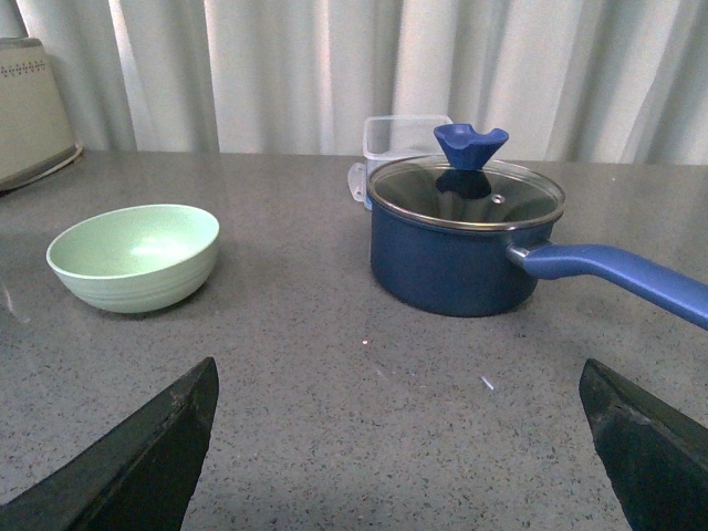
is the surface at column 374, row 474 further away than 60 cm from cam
Nope.
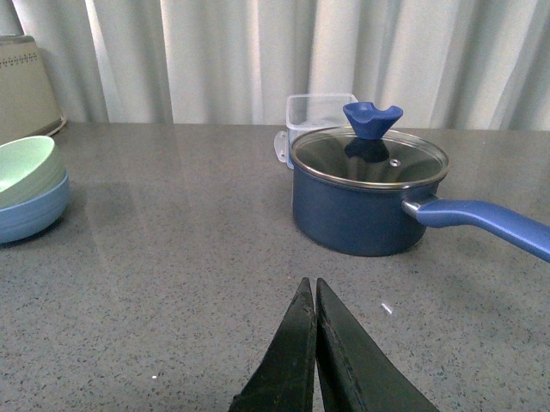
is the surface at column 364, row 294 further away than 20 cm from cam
Yep.
